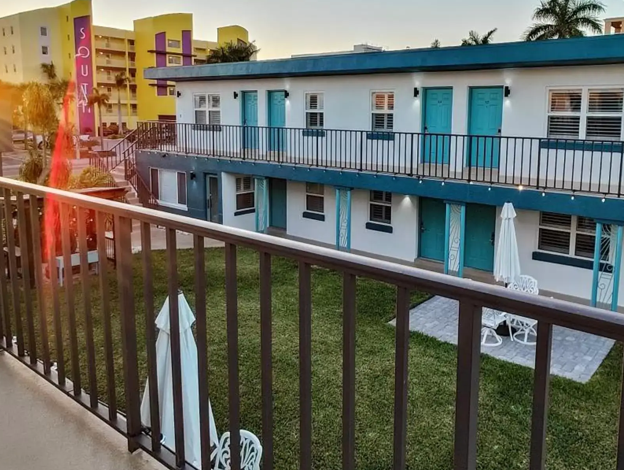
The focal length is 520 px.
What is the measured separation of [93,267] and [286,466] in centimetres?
815

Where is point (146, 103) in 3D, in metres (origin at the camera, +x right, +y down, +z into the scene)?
(-13.77, -11.34, 44.83)

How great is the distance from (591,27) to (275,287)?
16.5 m

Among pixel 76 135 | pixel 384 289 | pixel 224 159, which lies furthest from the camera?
pixel 76 135

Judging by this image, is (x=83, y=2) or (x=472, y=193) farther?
(x=83, y=2)

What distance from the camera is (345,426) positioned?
1328mm

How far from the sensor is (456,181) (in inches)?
376

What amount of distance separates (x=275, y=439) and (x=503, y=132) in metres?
7.61

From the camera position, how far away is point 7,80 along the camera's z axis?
57.6m

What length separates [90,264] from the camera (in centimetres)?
1081

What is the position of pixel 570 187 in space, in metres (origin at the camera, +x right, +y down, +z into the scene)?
(4.42, -0.82, 8.40)

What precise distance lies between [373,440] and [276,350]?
2.22 metres

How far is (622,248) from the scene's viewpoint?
339 inches

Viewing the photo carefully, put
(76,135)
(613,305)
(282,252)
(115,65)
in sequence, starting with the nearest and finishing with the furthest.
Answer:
(282,252) → (613,305) → (76,135) → (115,65)

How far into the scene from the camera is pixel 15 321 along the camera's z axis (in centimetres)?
257

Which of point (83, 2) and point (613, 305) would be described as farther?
point (83, 2)

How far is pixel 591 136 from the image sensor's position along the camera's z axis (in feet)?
29.0

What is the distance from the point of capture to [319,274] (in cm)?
1087

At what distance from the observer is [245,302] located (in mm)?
8619

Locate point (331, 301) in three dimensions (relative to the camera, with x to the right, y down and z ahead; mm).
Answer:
(360, 1046, 8662)

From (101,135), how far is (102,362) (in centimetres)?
3358

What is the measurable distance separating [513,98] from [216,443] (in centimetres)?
863

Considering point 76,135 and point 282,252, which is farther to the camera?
point 76,135
